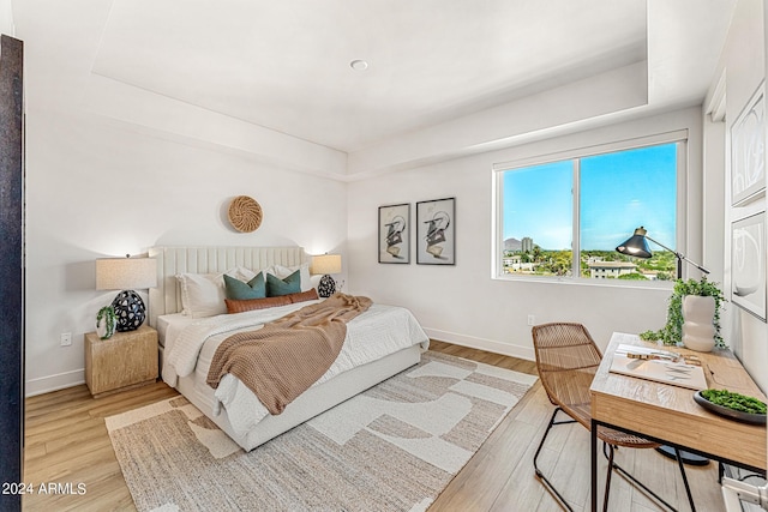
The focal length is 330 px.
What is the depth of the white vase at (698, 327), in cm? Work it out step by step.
Endpoints: (699, 295), (698, 351)
Actual span ≈ 30.0 cm
Apparent span = √((699 - 698)² + (351 - 295)²) = 56 px
Distance from the camera = focal length × actual span / apparent span = 330 × 30.0 / 56 = 176.8 cm
